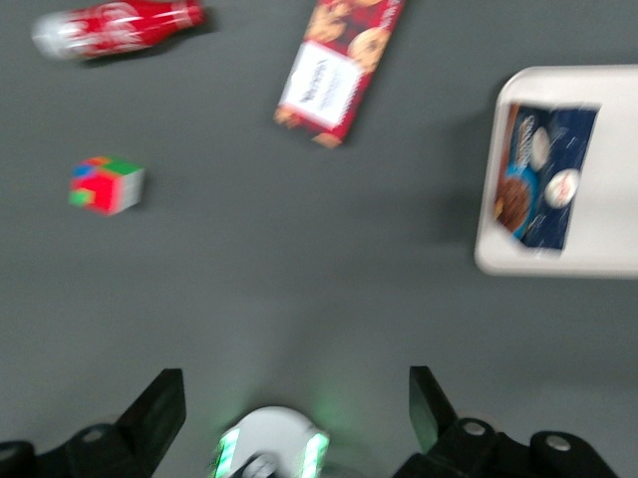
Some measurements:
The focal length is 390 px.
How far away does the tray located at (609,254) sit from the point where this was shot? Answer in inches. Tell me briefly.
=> It's about 19.5 in away.
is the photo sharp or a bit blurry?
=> a bit blurry
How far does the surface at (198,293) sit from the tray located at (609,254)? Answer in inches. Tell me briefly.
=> Around 22.0 in.
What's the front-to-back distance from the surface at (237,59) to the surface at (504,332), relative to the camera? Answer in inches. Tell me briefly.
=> 4.8 in farther.
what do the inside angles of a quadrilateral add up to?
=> 360 degrees
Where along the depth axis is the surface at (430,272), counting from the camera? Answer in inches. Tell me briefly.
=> 21.1 in.
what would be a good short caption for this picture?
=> robot gripper above snacks and a puzzle toy
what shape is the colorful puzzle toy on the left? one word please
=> cube
